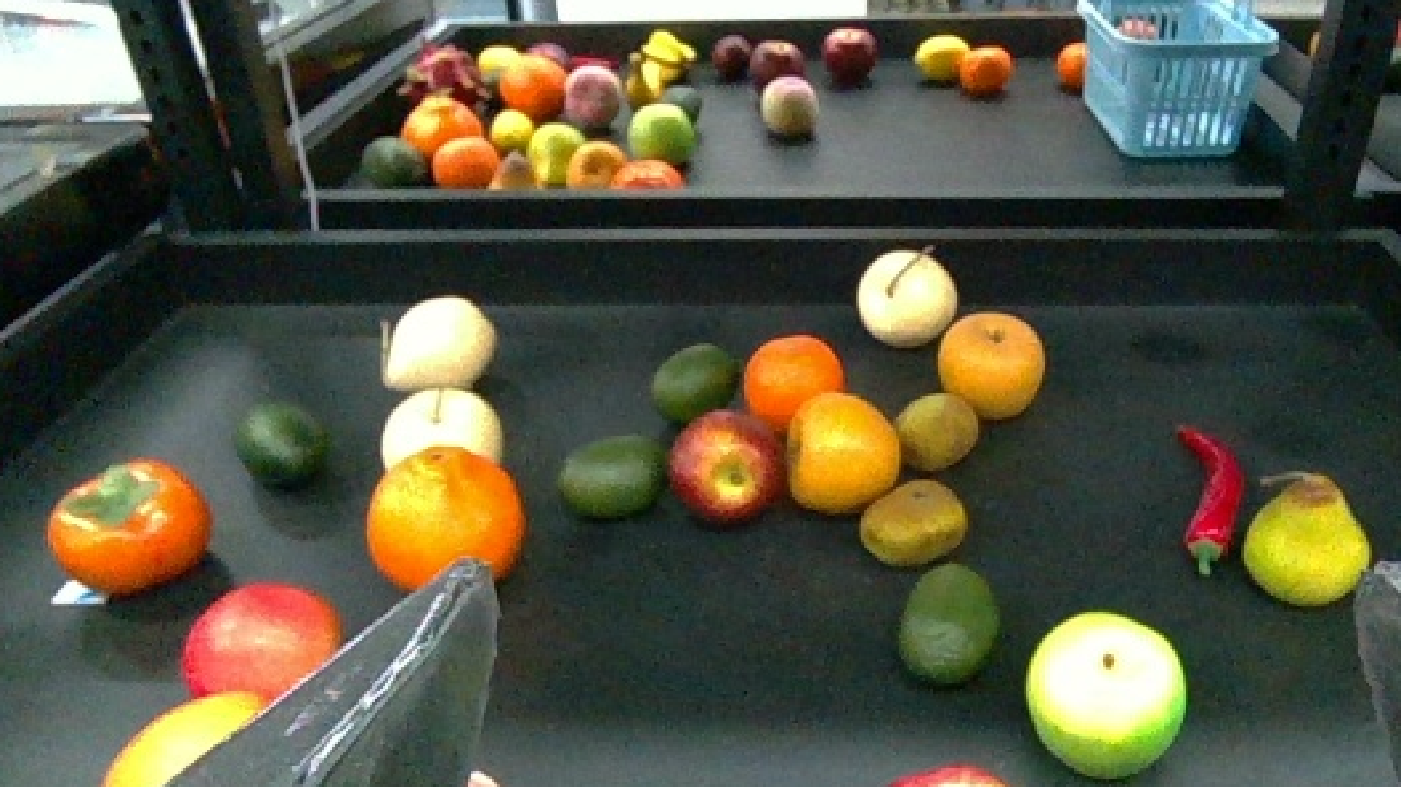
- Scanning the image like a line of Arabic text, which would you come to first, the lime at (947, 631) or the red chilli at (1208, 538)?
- the red chilli
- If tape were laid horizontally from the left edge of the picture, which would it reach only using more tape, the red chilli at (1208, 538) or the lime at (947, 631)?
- the red chilli
